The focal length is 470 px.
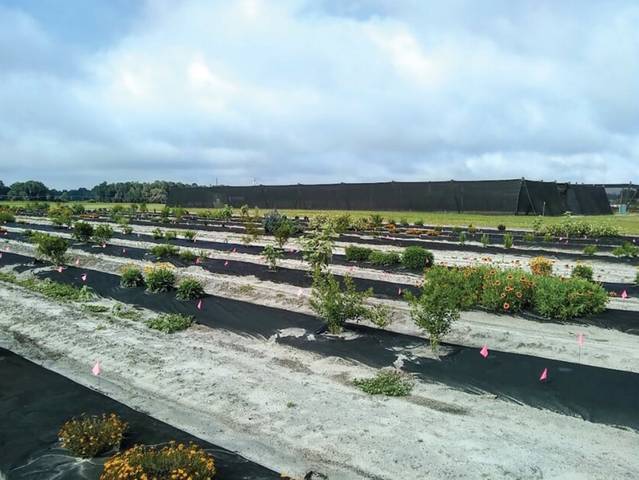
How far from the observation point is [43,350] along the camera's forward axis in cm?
713

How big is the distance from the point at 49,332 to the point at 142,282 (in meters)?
3.18

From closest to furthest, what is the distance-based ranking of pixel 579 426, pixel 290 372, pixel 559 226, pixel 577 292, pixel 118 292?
1. pixel 579 426
2. pixel 290 372
3. pixel 577 292
4. pixel 118 292
5. pixel 559 226

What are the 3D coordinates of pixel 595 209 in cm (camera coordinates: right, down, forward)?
(2200, -245, 3732)

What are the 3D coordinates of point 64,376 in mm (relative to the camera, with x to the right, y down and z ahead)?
(-3096, 1657, 5660)

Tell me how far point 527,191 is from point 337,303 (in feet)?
91.1

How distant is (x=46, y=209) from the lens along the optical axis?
41247mm

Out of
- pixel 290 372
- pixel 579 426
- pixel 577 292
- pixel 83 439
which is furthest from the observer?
pixel 577 292

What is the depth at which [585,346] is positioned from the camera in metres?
6.90

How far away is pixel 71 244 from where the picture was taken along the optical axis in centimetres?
1833

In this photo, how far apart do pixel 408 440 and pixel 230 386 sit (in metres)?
2.37

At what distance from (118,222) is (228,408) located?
2858 cm

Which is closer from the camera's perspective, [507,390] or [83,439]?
[83,439]

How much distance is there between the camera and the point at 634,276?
40.9 ft

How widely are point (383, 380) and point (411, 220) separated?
23320mm

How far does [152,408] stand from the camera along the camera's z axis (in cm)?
522

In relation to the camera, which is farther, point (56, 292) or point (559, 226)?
point (559, 226)

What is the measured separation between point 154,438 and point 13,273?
1212 cm

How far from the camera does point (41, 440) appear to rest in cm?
408

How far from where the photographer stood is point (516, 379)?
5622 mm

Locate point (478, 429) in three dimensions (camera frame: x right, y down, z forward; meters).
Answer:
(1.61, 1.91, 4.71)

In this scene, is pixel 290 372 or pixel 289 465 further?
pixel 290 372

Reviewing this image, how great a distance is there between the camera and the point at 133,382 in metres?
5.96
